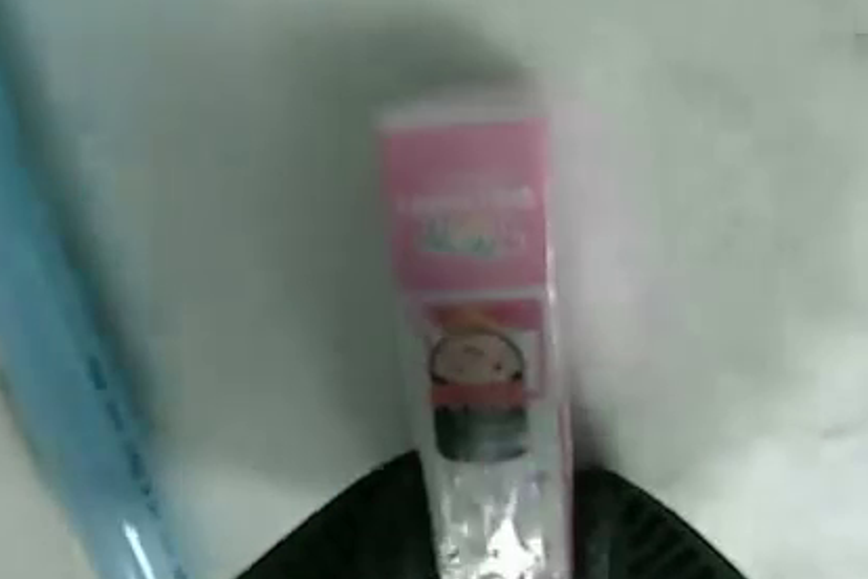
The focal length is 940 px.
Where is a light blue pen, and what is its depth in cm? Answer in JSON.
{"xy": [17, 267], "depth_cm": 11.9}
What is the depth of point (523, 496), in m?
0.117
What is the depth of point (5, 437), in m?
0.130
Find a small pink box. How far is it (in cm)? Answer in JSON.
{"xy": [470, 267], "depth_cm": 10.2}
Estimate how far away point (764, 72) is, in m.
0.107
